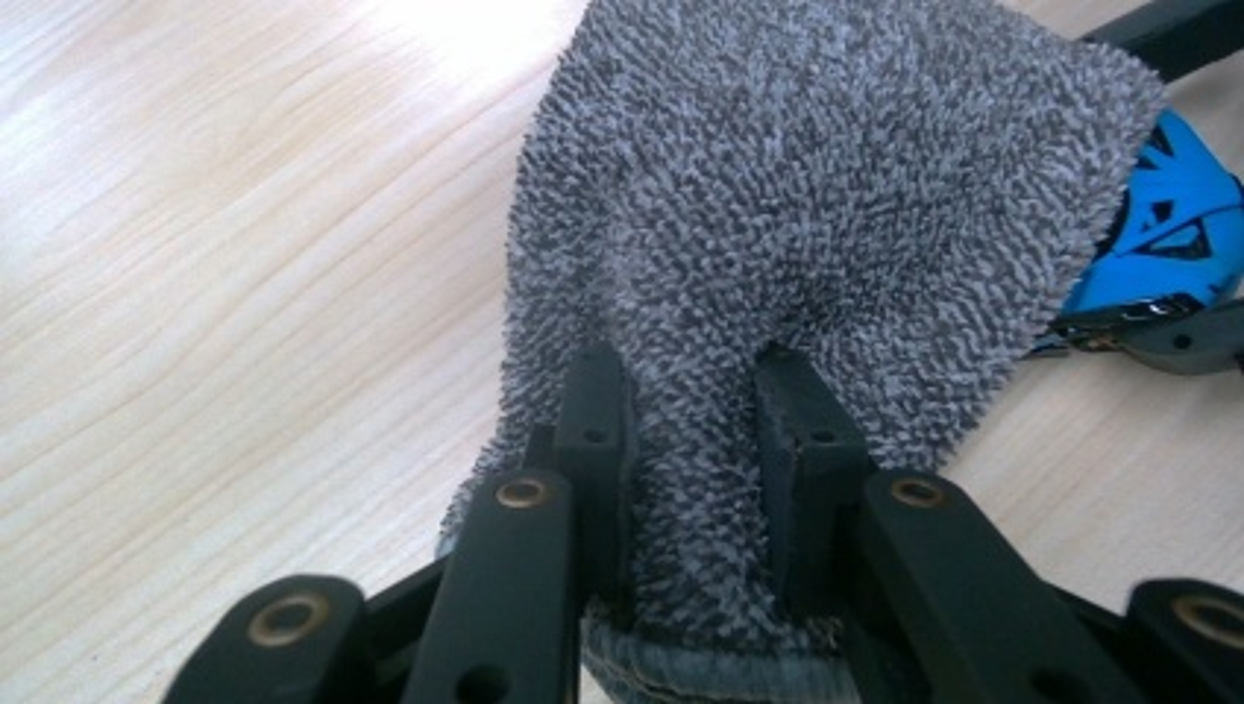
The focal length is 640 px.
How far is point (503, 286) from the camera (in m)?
0.17
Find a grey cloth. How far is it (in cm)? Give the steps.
Pixel: (820, 206)
Edge pixels: (509, 218), (976, 423)
Size in pixels = √((976 - 509)² + (423 - 218)²) = 510 px
Actual size ≈ 8.3 cm
Distance = focal length × actual size / size in pixels = 640 × 8.3 / 510 = 10.4 cm
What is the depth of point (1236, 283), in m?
0.14
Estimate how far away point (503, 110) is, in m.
0.19
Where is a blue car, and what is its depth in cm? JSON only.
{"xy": [1166, 221], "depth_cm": 14.0}
